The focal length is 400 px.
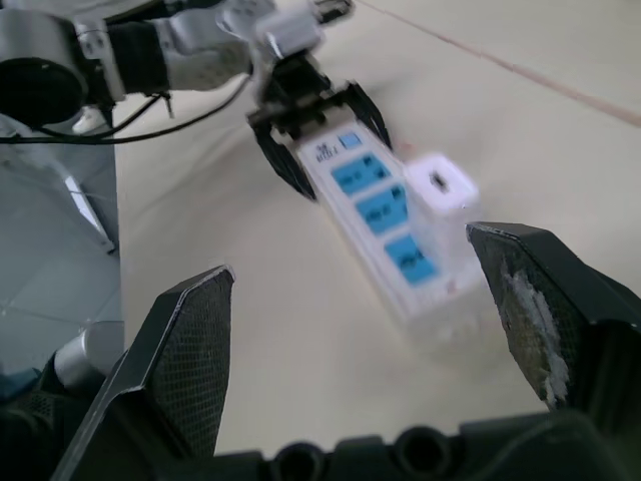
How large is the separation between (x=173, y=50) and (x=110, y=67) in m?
0.05

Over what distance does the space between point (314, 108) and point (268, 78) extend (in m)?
0.04

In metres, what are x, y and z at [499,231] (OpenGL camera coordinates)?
(0.039, 0.002, -0.084)

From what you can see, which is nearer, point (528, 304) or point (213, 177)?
point (528, 304)

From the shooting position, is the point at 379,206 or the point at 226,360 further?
the point at 379,206

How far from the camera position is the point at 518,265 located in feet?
0.25

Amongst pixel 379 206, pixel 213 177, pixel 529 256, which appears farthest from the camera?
pixel 213 177

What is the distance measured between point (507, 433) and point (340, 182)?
0.23 metres

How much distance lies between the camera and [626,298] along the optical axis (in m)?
0.06

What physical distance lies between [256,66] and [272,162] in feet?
0.24

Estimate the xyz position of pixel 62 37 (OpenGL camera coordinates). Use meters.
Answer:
(-0.189, 0.151, -0.291)

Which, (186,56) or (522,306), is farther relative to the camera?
(186,56)

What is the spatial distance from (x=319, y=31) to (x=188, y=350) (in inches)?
9.61

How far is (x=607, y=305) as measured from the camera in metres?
0.06

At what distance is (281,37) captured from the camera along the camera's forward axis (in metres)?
0.25

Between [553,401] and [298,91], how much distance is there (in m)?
0.28

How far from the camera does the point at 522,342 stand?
0.08 m

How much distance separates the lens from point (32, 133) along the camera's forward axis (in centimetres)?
31.8

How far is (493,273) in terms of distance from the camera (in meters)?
0.09

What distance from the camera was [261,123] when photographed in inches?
12.76

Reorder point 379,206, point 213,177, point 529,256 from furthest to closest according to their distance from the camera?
point 213,177 > point 379,206 > point 529,256

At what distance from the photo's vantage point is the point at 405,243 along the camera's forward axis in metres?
0.22

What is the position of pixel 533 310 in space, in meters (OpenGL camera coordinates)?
(0.040, -0.013, -0.072)
